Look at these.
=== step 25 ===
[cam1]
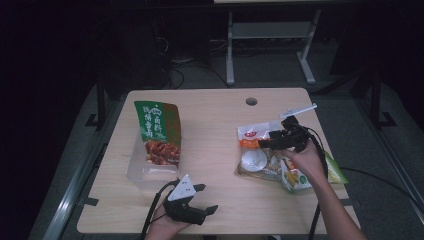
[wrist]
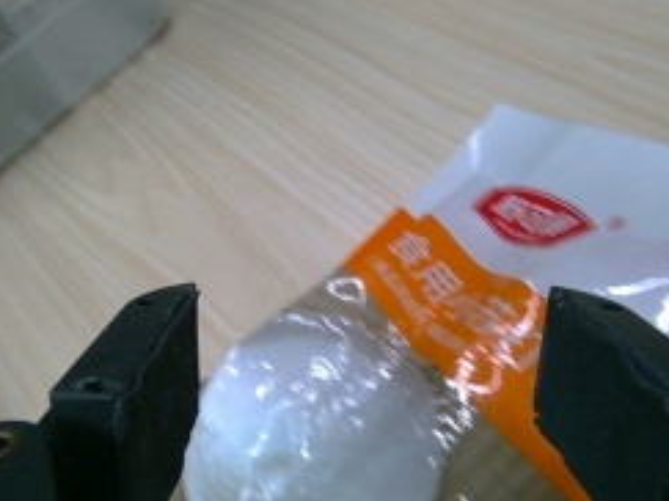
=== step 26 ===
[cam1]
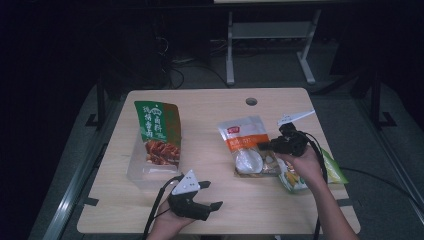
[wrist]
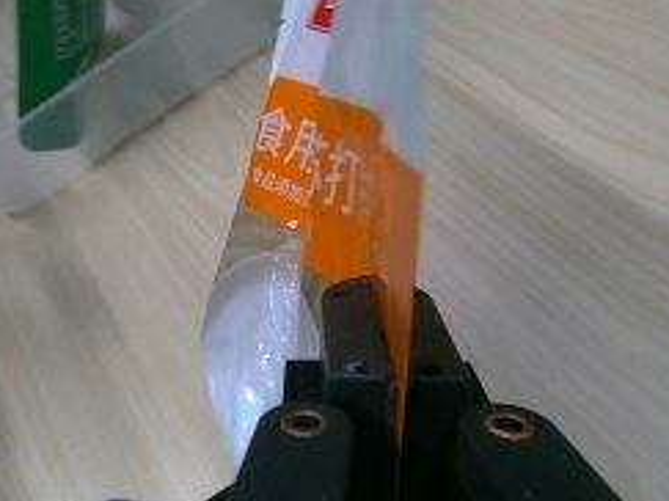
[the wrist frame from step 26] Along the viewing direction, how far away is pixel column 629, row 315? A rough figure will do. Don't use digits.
nine inches
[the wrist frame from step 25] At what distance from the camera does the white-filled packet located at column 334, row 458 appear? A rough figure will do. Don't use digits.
seven inches
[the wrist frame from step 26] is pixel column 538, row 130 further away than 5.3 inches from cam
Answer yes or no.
yes
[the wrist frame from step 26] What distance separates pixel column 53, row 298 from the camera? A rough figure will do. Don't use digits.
eleven inches
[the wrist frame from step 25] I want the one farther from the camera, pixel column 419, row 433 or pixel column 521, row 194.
pixel column 521, row 194
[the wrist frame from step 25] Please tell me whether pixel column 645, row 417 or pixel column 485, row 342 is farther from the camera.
pixel column 485, row 342
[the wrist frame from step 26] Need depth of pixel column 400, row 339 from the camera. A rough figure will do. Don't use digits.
three inches
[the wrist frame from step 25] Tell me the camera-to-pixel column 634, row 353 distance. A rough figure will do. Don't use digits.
three inches
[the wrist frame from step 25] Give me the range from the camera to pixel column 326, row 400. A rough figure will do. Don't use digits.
seven inches
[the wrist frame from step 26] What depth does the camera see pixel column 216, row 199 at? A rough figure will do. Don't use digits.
twelve inches
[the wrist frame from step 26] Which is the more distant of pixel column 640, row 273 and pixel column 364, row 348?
pixel column 640, row 273
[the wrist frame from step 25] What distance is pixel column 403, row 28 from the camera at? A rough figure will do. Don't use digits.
twelve inches
